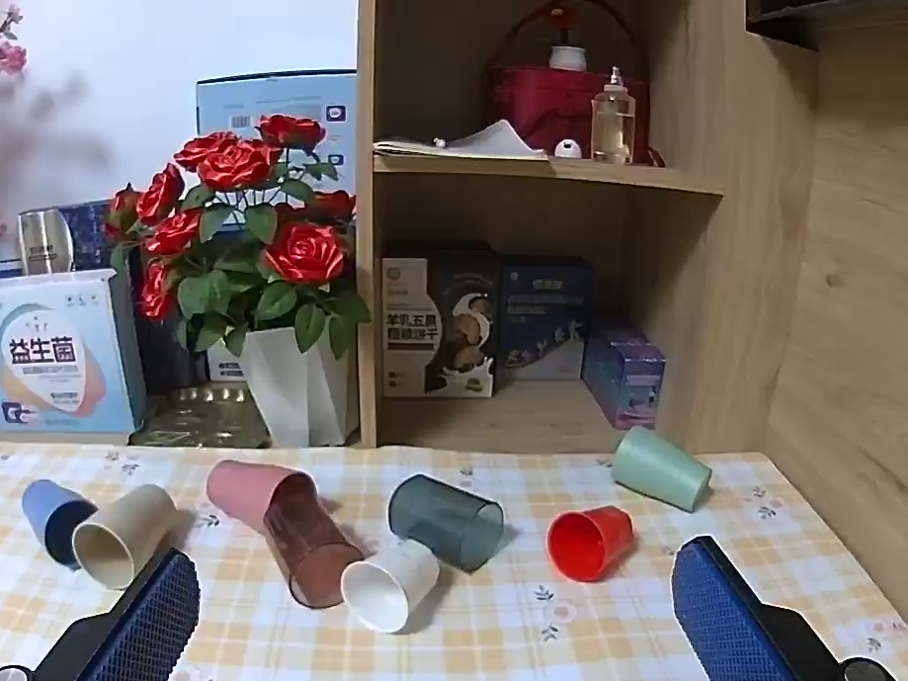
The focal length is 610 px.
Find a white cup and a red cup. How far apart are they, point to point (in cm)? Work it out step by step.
White cup: at (381, 589), depth ≈ 50.0 cm
Red cup: at (590, 541), depth ≈ 57.4 cm
Gap in the image plane ≈ 19.9 cm
Depth gap = 57.4 - 50.0 = 7.4 cm
Distance = √(gap in the image plane² + depth gap²) = √(19.9² + 7.4²) = 21.2 cm
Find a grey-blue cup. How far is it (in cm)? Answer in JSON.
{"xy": [52, 509], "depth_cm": 50.4}
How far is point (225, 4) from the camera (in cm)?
85.7
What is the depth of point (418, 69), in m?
0.879
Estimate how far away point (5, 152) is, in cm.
92.8
